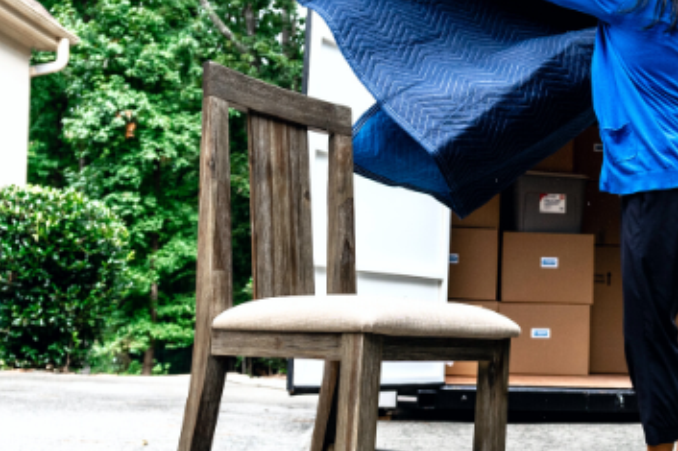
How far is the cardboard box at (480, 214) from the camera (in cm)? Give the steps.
Opposite edges: (451, 213), (499, 213)
Actual span ≈ 30.4 cm
Apparent span = 499 - 451 = 48 px
Focal length ≈ 900 px
Depth = focal length · actual span / apparent span = 900 · 30.4 / 48 = 570.0 cm
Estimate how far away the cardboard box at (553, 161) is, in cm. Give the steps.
Opposite edges: (534, 170), (574, 142)
Actual span ≈ 34.0 cm
Apparent span = √((574 - 534)² + (170 - 142)²) = 49 px
Depth = focal length · actual span / apparent span = 900 · 34.0 / 49 = 624.5 cm
